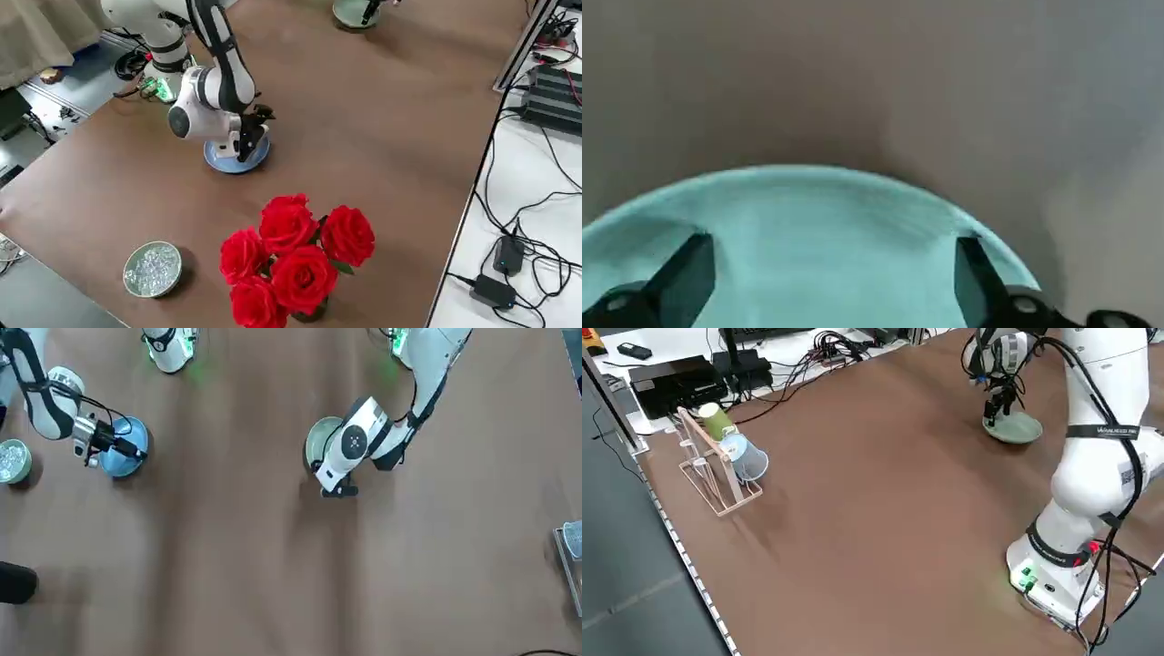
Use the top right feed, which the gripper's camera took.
[request] How big is the sideways gap from the hand to the plate seen at [826, 224], and which way in cm?
[reply] left by 0.3 cm
